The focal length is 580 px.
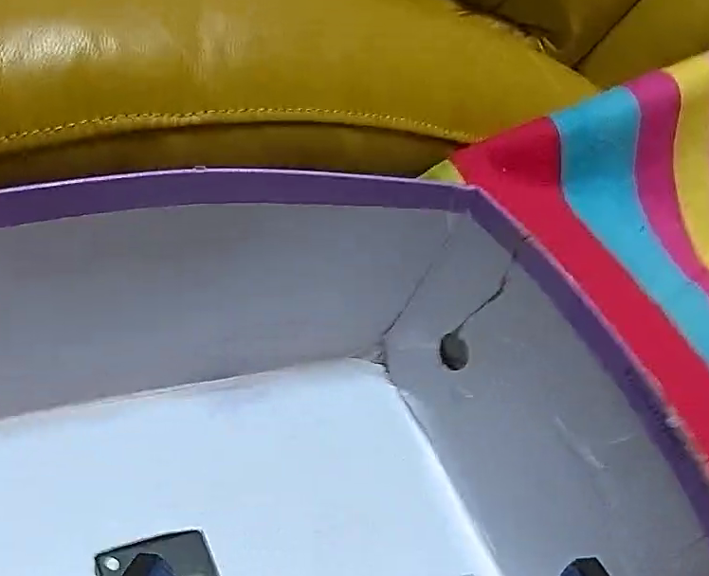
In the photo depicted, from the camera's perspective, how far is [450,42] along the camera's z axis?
307 mm

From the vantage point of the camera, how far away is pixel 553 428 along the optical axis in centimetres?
21.2

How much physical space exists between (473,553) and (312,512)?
7.5 cm

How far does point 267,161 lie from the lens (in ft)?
0.738

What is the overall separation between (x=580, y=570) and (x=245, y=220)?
0.151 meters

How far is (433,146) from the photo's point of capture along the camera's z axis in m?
0.277

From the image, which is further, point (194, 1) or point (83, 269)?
point (194, 1)

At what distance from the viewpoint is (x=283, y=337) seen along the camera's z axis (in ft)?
0.830

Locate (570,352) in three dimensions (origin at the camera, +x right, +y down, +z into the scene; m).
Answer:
(0.079, 0.022, 0.205)

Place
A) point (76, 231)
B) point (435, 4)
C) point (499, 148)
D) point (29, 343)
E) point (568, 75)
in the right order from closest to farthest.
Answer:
point (76, 231) < point (29, 343) < point (499, 148) < point (568, 75) < point (435, 4)

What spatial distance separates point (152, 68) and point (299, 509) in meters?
0.180

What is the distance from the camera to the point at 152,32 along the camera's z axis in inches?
7.66

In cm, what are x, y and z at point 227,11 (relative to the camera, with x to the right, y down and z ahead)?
(-5.2, -11.7, 22.1)

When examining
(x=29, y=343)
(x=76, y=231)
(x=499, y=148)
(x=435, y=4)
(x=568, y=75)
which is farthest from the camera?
(x=435, y=4)

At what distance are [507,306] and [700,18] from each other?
41.1cm

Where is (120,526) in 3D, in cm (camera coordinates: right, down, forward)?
(-8.8, 8.5, 19.2)

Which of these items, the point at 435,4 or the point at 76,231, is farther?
the point at 435,4

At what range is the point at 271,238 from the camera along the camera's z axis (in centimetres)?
20.9

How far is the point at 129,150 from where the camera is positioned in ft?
0.619

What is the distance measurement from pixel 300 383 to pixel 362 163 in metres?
0.105

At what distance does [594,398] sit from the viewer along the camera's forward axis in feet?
0.642

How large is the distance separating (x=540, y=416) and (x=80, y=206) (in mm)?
181

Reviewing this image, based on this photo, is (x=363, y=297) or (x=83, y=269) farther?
(x=363, y=297)
